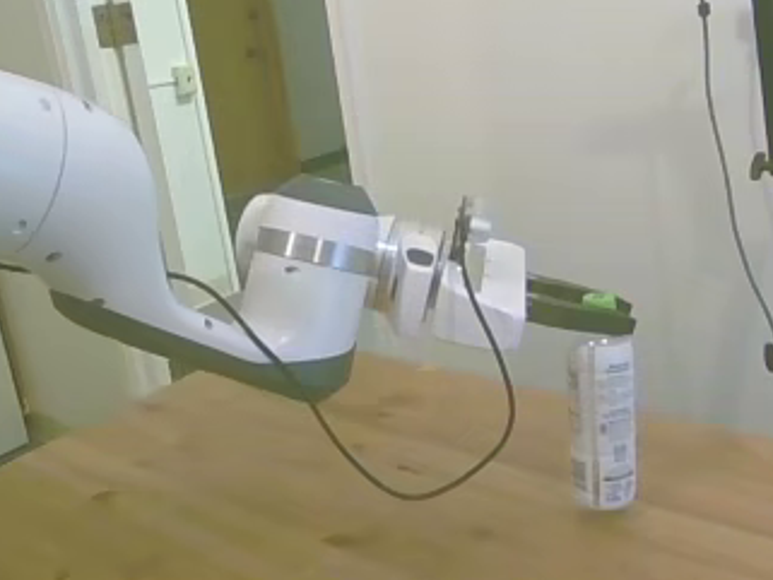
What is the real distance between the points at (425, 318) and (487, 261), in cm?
11.5
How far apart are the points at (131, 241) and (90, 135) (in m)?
0.072
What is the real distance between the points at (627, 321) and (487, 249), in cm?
15.1
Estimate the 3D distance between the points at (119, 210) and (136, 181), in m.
0.022
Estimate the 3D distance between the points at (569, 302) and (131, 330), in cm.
37.5
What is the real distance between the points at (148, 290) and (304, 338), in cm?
14.0
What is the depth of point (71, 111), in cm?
56.8
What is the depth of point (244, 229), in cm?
81.7
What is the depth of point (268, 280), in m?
0.730
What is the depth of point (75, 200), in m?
0.561
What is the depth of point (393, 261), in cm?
81.1
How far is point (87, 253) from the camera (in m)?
0.582
